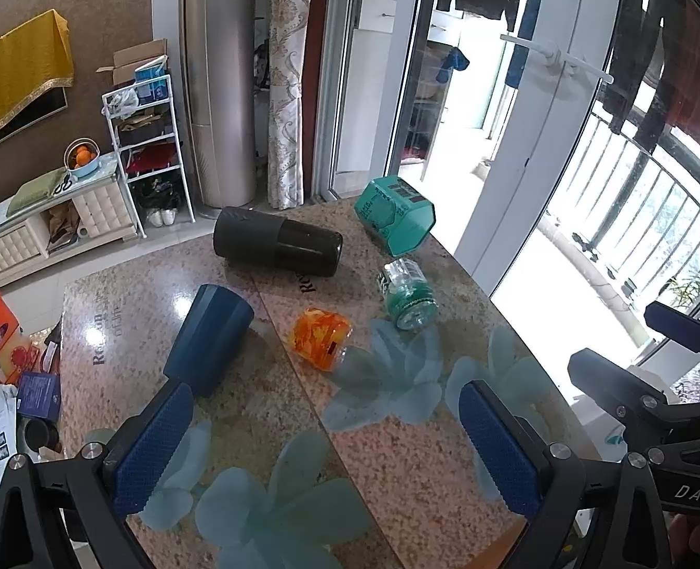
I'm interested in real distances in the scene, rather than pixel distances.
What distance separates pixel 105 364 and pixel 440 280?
50.5 centimetres

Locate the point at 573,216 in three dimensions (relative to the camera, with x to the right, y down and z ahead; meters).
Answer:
(1.674, -0.509, 1.925)

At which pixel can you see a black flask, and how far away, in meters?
(278, 247), 0.409 meters

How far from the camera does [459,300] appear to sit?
0.473 m

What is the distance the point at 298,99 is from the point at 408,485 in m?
1.495

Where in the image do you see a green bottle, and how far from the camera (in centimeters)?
(405,291), 38.9 centimeters

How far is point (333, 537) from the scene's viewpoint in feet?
0.810

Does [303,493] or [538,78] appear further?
[538,78]

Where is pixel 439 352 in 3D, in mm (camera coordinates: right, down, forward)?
(120, 89, 408)

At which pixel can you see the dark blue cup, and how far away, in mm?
(210, 343), 310 mm

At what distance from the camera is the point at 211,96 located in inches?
46.15

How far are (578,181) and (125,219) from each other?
2.901m

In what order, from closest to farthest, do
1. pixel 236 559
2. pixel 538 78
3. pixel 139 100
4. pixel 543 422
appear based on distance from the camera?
1. pixel 236 559
2. pixel 543 422
3. pixel 538 78
4. pixel 139 100

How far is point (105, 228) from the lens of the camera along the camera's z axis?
1289 millimetres

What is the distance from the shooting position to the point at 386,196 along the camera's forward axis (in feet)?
1.515

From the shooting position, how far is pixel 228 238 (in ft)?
1.330

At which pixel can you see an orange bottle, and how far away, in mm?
(322, 338), 328 mm

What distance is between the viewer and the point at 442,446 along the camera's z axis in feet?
1.066

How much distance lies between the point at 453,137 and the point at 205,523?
2404mm

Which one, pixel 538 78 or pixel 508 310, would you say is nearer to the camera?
pixel 538 78

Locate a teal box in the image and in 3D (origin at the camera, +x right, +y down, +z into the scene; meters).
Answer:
(394, 213), at (0.065, -0.102, 0.451)

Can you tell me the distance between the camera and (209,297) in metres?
0.327
